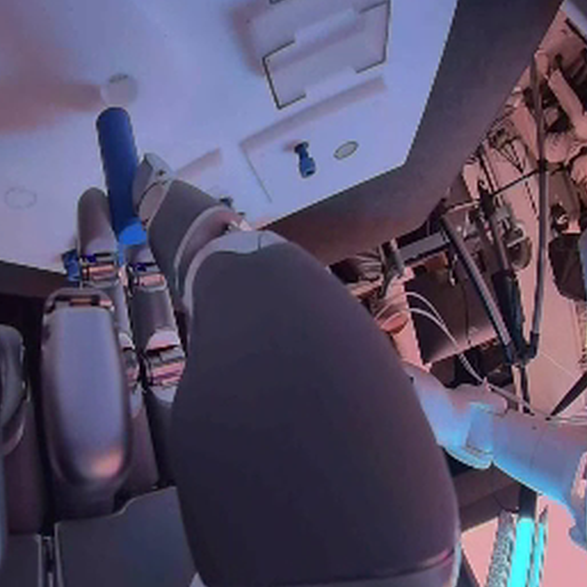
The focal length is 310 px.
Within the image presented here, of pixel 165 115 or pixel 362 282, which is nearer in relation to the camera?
pixel 165 115

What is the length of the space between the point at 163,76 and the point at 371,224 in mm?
458

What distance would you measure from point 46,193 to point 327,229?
0.390 metres

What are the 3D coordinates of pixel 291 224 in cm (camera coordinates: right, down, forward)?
(-0.2, -7.3, 40.7)

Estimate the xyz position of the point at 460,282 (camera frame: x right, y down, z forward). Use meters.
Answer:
(0.807, -0.045, 1.403)

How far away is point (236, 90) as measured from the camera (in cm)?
16.5

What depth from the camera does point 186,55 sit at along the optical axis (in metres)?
0.129

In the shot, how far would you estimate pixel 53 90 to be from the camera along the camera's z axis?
0.102 meters

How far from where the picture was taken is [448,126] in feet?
1.021

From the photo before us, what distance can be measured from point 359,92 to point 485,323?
4.723ft

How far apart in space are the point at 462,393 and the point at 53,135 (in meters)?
0.587

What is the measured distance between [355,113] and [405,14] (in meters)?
0.073

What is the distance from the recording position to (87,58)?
0.101 meters

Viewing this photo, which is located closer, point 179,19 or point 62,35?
point 62,35

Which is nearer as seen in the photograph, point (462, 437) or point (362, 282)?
point (462, 437)

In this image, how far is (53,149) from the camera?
13.0cm

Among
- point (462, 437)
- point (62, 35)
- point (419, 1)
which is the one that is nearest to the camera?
point (62, 35)

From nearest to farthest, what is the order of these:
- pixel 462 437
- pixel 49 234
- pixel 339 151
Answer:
pixel 49 234 < pixel 339 151 < pixel 462 437

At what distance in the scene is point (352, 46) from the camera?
0.479 ft

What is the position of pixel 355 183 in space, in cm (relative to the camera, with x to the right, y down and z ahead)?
(7.4, -10.0, 35.1)

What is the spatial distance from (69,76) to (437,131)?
1.124 ft

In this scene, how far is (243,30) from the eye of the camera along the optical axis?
13.1 cm

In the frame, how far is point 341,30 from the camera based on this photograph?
0.446 ft
